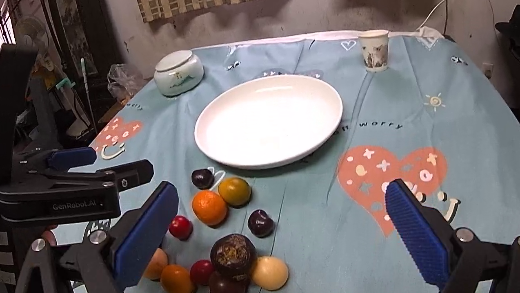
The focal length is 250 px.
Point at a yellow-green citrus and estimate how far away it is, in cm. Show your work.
Location: (235, 192)
Edges: (224, 179), (246, 203)
Span in pixels = sqrt((246 - 224)**2 + (203 - 179)**2) = 33 px
Physical span ~ 4.2 cm
Depth = focal length * physical span / span in pixels = 250 * 4.2 / 33 = 31.8 cm
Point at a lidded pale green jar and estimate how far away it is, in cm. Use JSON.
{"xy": [178, 73], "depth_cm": 57.6}
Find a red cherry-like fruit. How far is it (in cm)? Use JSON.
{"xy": [181, 227], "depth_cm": 27.1}
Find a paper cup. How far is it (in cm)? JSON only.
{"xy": [374, 50], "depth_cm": 49.5}
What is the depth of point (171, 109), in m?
0.55
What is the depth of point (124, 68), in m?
1.15
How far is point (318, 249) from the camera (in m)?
0.25
